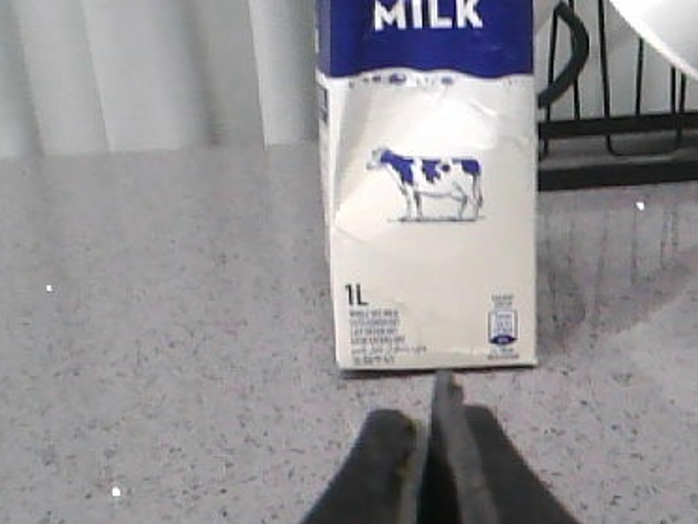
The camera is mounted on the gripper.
Input: At what distance from the camera does the point at (348, 117) appear in cm?
Output: 30.8
Input: how far between the point at (175, 29) and the point at (141, 498)
(in cm)
Output: 48.4
Input: What distance is the point at (623, 138) from the camera at in cm?
Output: 64.8
